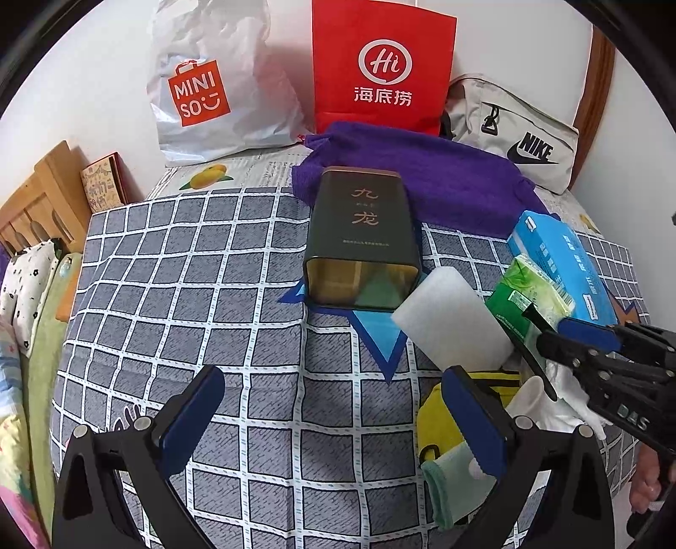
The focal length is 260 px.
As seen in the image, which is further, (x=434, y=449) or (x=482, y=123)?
(x=482, y=123)

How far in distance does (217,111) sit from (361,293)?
327mm

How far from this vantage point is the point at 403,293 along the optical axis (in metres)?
0.191

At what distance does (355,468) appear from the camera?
14.1 centimetres

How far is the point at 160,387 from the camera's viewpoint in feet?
0.526

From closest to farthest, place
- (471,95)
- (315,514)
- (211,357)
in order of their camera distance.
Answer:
(315,514)
(211,357)
(471,95)

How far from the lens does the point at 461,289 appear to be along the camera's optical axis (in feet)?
0.481

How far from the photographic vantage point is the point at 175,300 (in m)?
0.210

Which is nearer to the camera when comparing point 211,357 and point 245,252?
point 211,357

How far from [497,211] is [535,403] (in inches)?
8.95

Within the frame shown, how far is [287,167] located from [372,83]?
8.03 inches

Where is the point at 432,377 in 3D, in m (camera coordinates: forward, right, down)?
(0.176, 0.073, 0.062)

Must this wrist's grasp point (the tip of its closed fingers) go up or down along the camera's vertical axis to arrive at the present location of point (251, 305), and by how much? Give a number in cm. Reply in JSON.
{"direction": "up", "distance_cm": 2.4}

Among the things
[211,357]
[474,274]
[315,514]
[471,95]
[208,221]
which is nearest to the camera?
[315,514]

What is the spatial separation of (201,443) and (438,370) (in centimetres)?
18.2

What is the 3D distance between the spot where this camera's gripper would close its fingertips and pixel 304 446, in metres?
0.063

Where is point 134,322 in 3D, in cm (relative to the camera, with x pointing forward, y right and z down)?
(19.3, -19.0, 2.7)

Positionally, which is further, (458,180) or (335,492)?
(458,180)

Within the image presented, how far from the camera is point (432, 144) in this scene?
0.369m

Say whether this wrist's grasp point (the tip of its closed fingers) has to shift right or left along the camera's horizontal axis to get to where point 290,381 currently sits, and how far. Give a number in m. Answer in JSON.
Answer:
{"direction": "left", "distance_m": 0.029}

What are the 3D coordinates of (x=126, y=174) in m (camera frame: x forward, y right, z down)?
(0.501, -0.586, -0.338)

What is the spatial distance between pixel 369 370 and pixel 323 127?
413 mm

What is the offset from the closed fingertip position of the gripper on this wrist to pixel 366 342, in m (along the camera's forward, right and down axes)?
(0.064, 0.025, 0.003)

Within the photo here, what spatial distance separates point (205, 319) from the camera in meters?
0.202

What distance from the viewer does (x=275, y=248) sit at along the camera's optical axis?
24.3 cm

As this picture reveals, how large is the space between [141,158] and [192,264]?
550 mm

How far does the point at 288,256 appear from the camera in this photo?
23.8 cm
